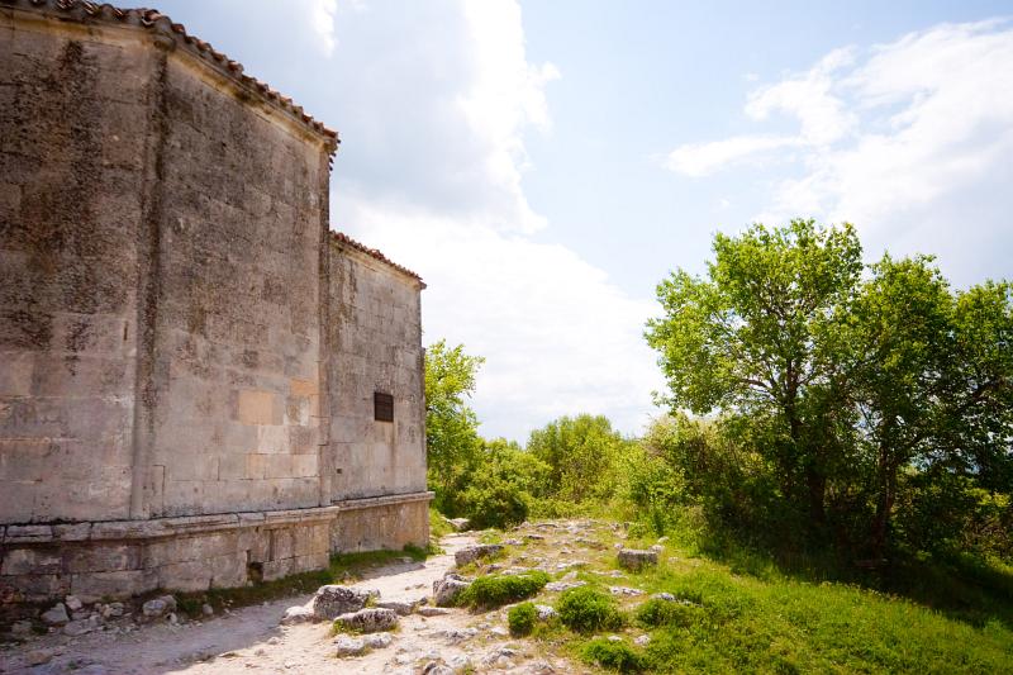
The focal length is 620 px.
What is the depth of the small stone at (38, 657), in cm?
593.0
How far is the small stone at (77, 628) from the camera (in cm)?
670.3
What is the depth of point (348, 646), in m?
6.576
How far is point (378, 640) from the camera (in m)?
6.777
